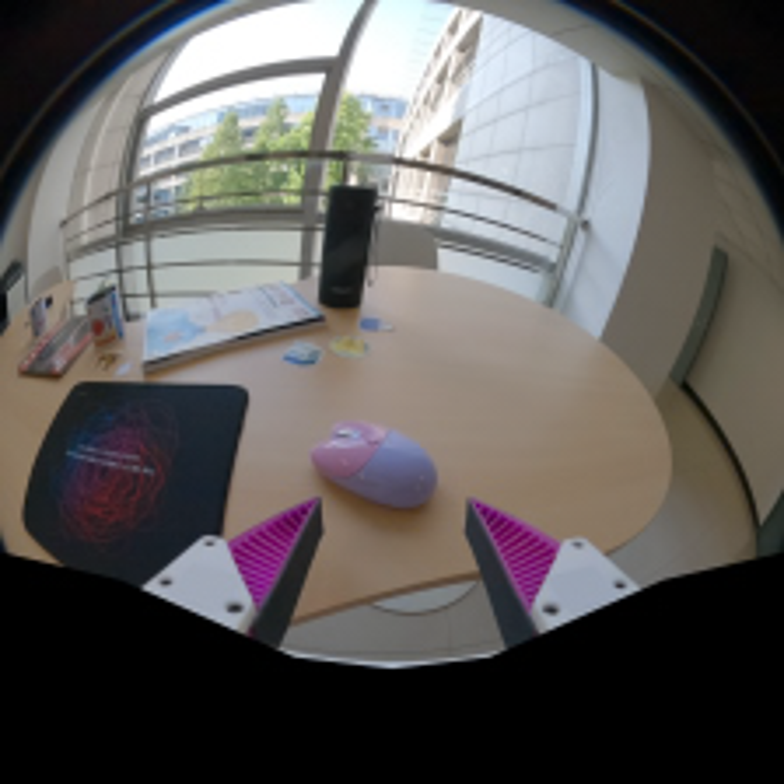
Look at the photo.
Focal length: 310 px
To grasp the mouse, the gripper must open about 5.3 centimetres.
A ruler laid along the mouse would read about 8.7 centimetres.
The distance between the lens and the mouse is 21.5 centimetres.
